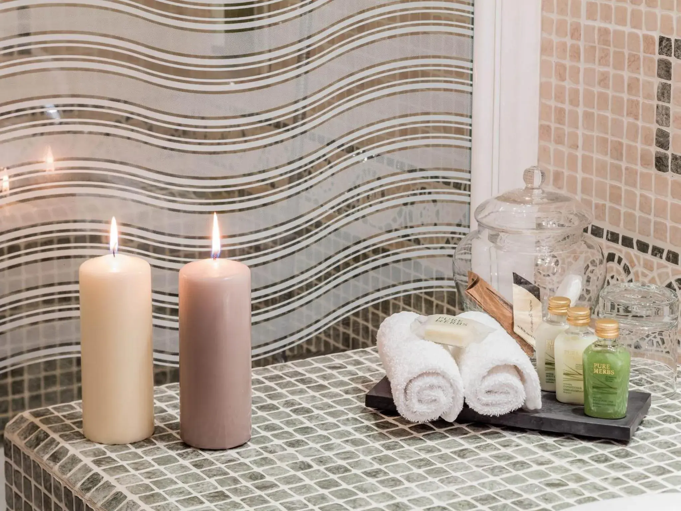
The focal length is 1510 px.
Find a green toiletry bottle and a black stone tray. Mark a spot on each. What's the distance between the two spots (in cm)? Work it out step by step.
Green toiletry bottle: at (606, 373), depth ≈ 149.2 cm
Black stone tray: at (542, 417), depth ≈ 152.1 cm
Difference in the image plane ≈ 7.5 cm
Depth difference = 152.1 - 149.2 = 2.9 cm
Total distance = √(difference in the image plane² + depth difference²) = √(7.5² + 2.9²) = 8.0 cm
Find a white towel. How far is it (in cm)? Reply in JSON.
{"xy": [419, 372], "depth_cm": 149.5}
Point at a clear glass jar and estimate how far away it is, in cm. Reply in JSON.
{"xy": [532, 246], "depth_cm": 170.1}
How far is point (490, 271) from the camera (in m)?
1.730
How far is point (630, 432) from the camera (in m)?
1.493
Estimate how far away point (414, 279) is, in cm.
186.1
